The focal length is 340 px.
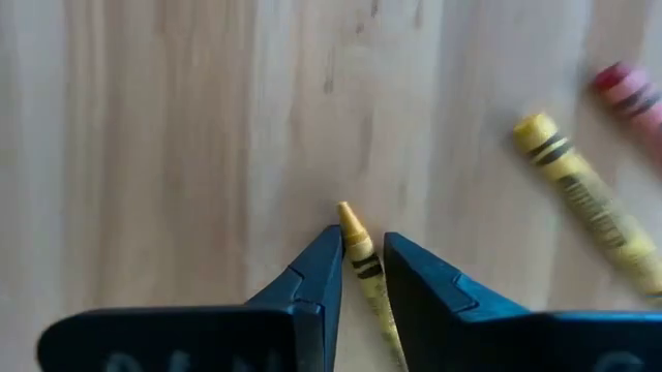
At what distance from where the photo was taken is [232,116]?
104mm

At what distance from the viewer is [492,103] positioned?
0.10 meters

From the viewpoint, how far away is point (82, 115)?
0.11 m

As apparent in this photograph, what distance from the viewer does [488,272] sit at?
108mm

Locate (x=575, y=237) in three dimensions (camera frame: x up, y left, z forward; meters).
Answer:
(-0.016, -0.075, 0.105)

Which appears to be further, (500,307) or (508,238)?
(508,238)

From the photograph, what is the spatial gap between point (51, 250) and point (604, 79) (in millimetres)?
184

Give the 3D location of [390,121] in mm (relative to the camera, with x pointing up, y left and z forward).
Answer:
(20, -16, 102)

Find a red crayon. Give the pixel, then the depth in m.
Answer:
(626, 88), 0.097 m

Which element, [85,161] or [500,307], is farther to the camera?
[85,161]

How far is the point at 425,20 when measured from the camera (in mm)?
97

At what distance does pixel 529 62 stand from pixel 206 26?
96 mm

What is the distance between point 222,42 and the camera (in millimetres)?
100

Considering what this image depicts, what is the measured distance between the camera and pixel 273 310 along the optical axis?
0.121 feet

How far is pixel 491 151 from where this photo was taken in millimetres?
102

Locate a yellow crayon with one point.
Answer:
[357,243]

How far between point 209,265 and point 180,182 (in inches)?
1.14

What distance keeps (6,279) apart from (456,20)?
171mm
